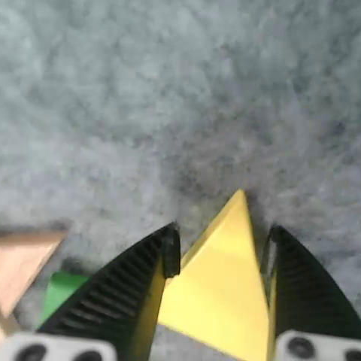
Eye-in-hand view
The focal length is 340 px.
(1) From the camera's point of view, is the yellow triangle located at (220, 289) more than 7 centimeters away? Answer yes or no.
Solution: Yes
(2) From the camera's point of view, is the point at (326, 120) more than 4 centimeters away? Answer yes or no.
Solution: Yes
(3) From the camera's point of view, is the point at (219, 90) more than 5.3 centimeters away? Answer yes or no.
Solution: Yes
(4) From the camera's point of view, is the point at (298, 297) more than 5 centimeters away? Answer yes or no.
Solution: Yes
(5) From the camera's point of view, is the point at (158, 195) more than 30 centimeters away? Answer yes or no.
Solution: No
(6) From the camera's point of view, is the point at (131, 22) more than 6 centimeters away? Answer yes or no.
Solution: Yes
